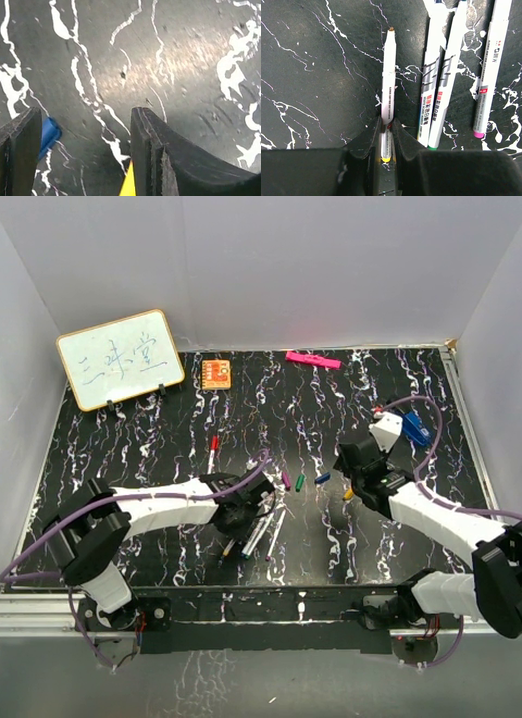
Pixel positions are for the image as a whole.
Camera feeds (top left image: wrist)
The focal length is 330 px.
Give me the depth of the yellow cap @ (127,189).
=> Around 8.7 in.
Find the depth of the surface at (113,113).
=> Roughly 9.1 in from the viewpoint.
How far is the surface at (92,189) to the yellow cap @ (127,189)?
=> They're about 1.1 in apart.
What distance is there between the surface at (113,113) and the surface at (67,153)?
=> 1.7 in or so.
